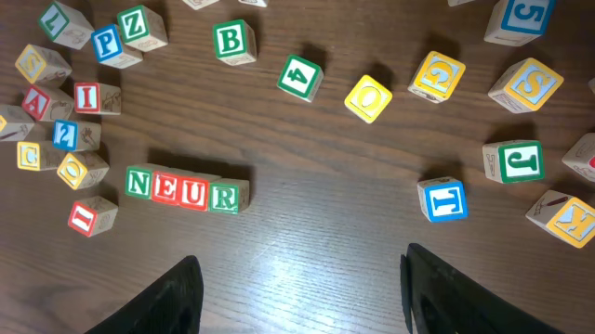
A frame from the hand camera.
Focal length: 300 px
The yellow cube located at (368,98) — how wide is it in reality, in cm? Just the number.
3.0
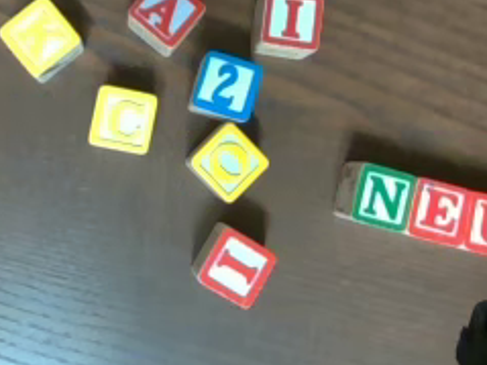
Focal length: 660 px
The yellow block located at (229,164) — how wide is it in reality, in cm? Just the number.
3.0
